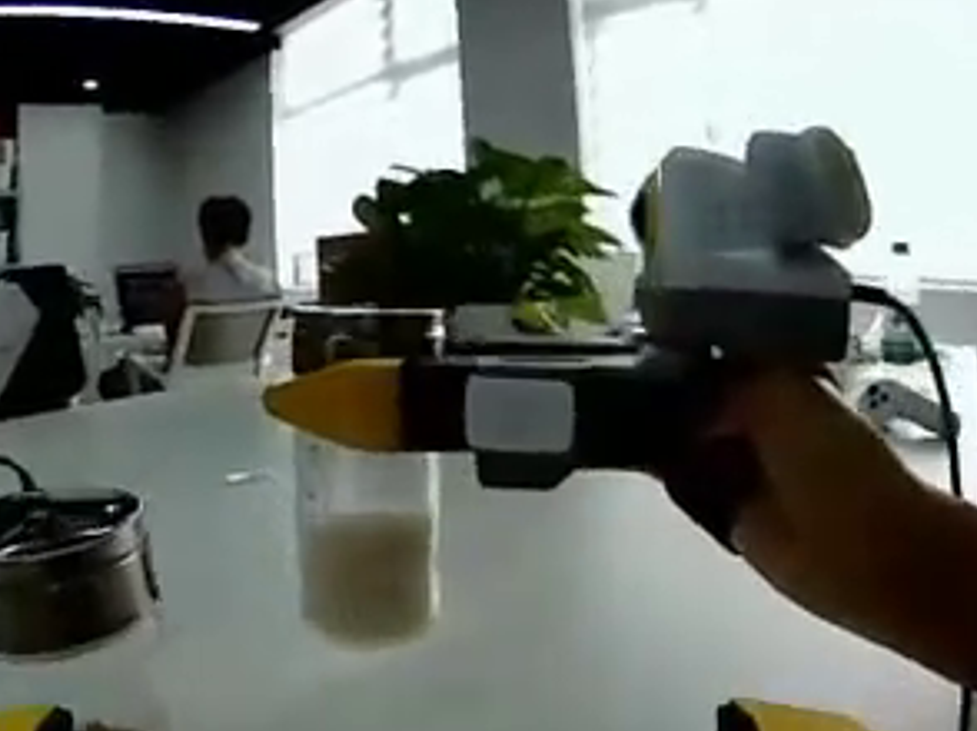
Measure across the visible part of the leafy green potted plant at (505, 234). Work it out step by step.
True size ≈ 39.1 cm
Edges: (352, 211), (611, 251)
Apparent size = √((611 − 352)² + (251 − 211)²) = 262 px
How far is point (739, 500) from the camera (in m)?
0.194
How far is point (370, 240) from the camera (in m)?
1.065
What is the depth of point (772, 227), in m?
0.176
